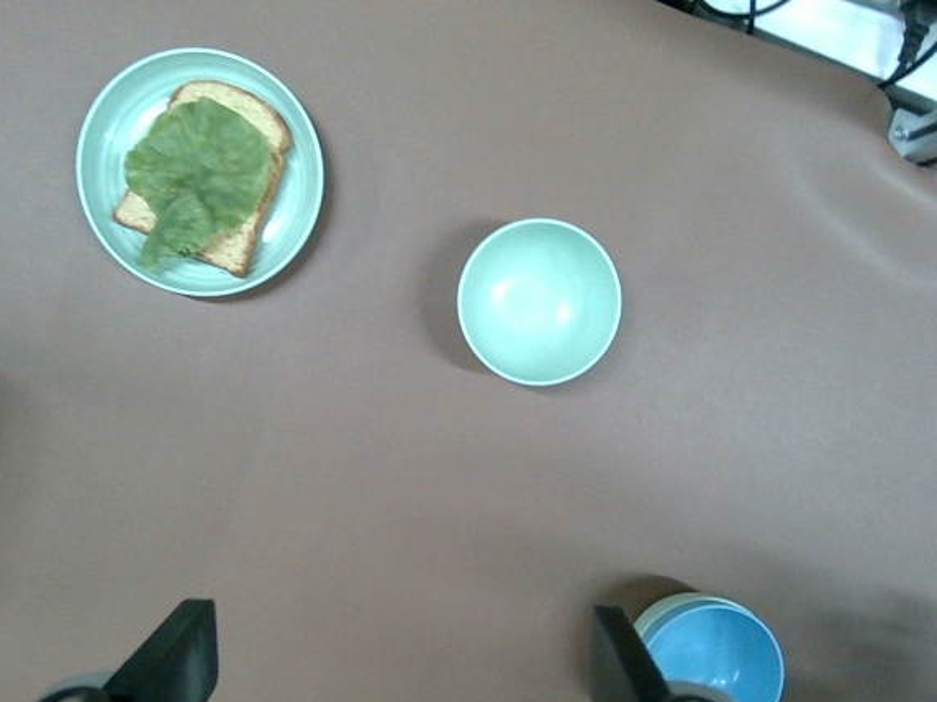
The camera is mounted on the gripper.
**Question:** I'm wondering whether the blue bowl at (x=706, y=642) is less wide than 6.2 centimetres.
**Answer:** no

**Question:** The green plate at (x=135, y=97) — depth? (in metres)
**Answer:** 0.523 metres

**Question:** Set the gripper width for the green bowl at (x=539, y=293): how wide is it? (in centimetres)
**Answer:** 13.6 centimetres

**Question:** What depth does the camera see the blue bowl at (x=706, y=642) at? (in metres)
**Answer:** 0.585 metres

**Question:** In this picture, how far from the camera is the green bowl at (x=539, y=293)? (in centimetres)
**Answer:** 56.5 centimetres

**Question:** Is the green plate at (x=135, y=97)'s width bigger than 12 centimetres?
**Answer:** yes

